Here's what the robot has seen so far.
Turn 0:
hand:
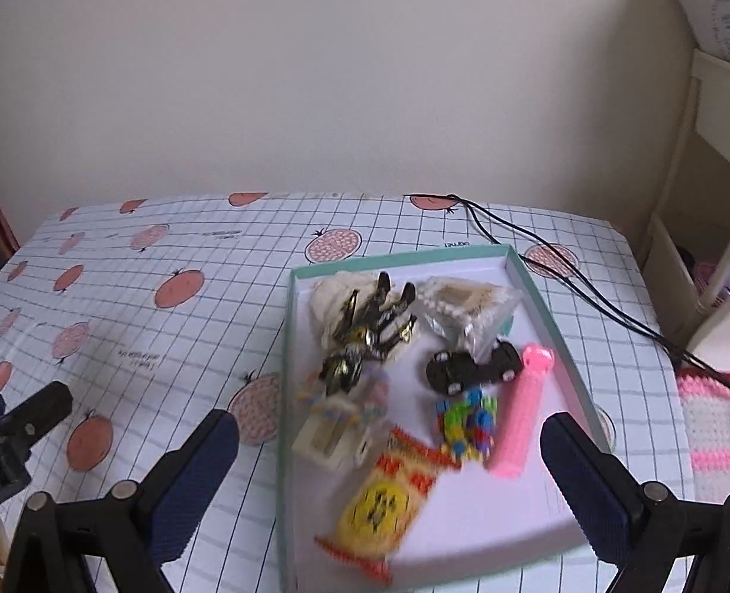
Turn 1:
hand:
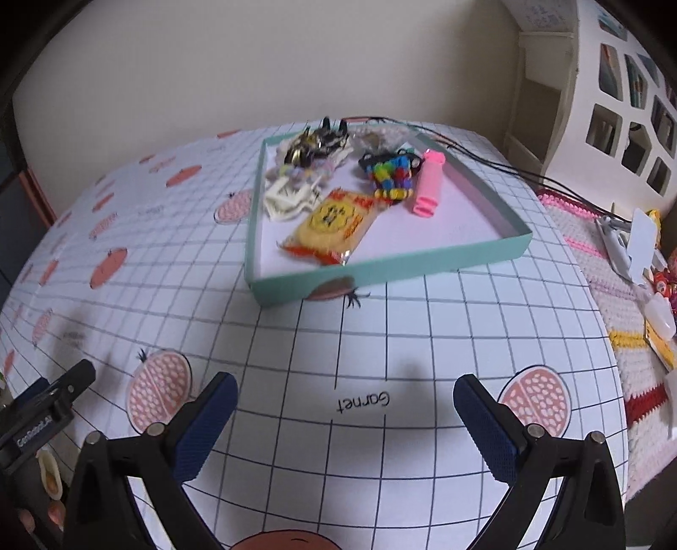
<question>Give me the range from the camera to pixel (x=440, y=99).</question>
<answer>41.7 cm</answer>
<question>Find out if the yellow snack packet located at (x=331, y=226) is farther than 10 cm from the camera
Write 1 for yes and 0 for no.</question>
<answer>1</answer>
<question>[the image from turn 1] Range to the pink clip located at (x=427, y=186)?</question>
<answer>21.8 cm</answer>
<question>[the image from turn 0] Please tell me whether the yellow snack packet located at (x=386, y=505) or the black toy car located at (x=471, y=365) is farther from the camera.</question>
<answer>The black toy car</answer>
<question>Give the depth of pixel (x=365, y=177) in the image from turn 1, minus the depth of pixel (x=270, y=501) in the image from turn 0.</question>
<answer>4.8 cm</answer>
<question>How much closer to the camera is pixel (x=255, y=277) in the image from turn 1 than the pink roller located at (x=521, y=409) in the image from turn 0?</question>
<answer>5.0 cm</answer>
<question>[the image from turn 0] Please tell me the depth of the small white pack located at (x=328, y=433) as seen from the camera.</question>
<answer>23.4 cm</answer>
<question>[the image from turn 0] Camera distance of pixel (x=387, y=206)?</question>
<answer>47.6 cm</answer>
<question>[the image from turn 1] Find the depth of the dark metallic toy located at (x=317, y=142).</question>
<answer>24.2 cm</answer>
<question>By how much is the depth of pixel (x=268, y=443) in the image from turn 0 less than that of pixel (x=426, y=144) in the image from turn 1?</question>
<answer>4.5 cm</answer>
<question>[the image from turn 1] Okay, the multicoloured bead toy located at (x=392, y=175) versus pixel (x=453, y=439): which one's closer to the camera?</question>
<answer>Pixel (x=453, y=439)</answer>
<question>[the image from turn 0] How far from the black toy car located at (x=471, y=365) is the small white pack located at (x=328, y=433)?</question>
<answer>11.6 cm</answer>
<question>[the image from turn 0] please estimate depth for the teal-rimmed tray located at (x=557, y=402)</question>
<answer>25.6 cm</answer>
